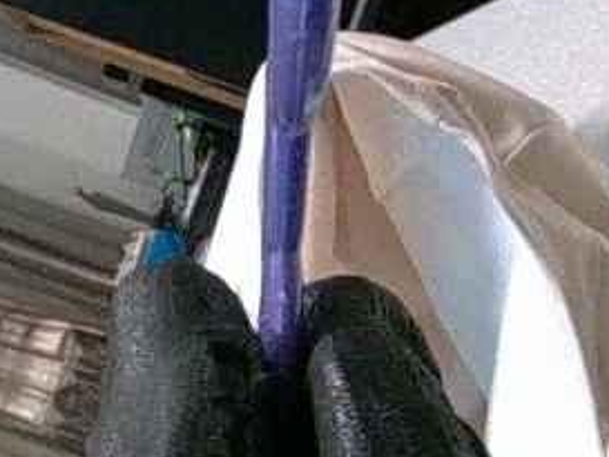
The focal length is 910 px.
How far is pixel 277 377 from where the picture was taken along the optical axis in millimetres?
77

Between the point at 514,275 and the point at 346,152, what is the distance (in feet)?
0.17

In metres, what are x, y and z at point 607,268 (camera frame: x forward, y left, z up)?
(0.228, -0.073, -0.010)

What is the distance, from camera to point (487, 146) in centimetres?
21.8

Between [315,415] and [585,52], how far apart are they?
0.35m

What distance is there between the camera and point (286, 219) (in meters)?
0.07

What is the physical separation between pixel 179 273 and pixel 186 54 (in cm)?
84.6

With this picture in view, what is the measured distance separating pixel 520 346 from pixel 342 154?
0.212ft

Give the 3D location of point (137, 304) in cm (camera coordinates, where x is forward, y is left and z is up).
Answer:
(8.1, 1.5, -0.7)

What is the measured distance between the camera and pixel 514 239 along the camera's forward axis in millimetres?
214

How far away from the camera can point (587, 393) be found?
0.21 meters

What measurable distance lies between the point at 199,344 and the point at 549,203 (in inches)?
6.43

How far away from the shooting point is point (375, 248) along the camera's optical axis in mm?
231

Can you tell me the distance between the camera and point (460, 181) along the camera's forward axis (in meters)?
0.22

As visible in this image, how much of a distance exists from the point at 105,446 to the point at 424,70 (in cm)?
21.0

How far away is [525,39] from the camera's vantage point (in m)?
0.46

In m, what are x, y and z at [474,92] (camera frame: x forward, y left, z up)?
(0.263, -0.047, 0.038)

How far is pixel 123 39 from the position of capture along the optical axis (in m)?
0.89
